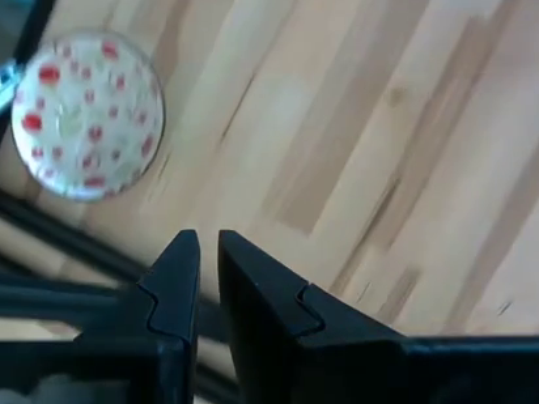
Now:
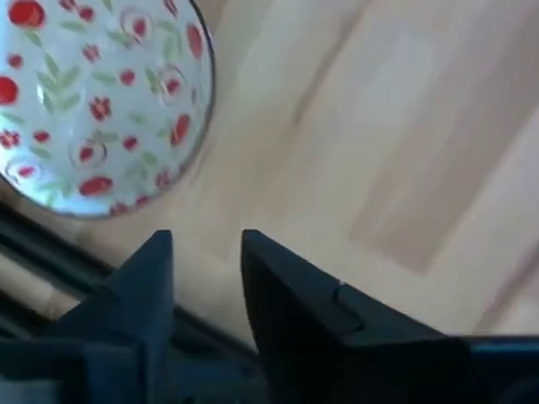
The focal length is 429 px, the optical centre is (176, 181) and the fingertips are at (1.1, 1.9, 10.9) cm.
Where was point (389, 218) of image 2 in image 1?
[285, 199]
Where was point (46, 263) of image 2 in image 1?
[59, 240]
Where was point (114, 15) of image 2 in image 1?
[104, 75]
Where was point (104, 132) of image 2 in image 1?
[98, 149]
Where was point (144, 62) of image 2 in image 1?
[124, 103]
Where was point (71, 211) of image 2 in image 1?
[78, 196]
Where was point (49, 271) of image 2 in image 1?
[60, 246]
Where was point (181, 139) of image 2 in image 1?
[148, 151]
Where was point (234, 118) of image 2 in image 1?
[182, 138]
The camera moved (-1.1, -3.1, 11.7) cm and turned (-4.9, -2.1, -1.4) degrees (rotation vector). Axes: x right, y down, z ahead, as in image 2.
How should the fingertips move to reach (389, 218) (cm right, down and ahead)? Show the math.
Same point in image 1: (285, 199)
Lens distortion: small
Corrected for the turn = (285, 199) rotated by (4.9, 2.1, 1.4) degrees = (302, 165)
Parallax in x = 302 - 389 = -87 px
Pixels from centre = 302 - 176 = 126 px
Depth = (focal length × move right - pixels from centre × move ahead) / parallax = (429 × (-1.1) - 126 × 11.7) / (-87) = (-471.9 - 1474.2) / (-87) = -1946.1 / (-87) = 22.4 cm
Right of the camera = (x - centre x) × depth / focal length = (389 - 176) × 22.4 / 429 = 11.1 cm
Down from the camera = (y - centre y) × depth / focal length = (218 - 181) × 22.4 / 429 = 1.9 cm
Offset = (right, down, depth) - fingertips = (11.1, 1.9, 22.4) - (1.1, 1.9, 10.9) = (10.0, 0.0, 11.5) cm
Is that point where the fingertips would close? no
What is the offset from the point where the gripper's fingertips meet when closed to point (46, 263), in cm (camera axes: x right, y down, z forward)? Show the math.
Same point in image 1: (59, 240)
Lens distortion: small
Corrected for the turn = (59, 240) rotated by (4.9, 2.1, 1.4) degrees = (76, 200)
Parallax in y = 200 - 263 = -63 px
Pixels from centre = 200 - 181 = 19 px
Depth = (focal length × move down - pixels from centre × move ahead) / parallax = (429 × (-3.1) - 19 × 11.7) / (-63) = (-1329.9 - 222.3) / (-63) = -1552.2 / (-63) = 24.6 cm
Right of the camera = (x - centre x) × depth / focal length = (46 - 176) × 24.6 / 429 = -7.5 cm
Down from the camera = (y - centre y) × depth / focal length = (263 - 181) × 24.6 / 429 = 4.7 cm
Offset = (right, down, depth) - fingertips = (-7.5, 4.7, 24.6) - (1.1, 1.9, 10.9) = (-8.6, 2.8, 13.7) cm
Is that point where the fingertips would close? no
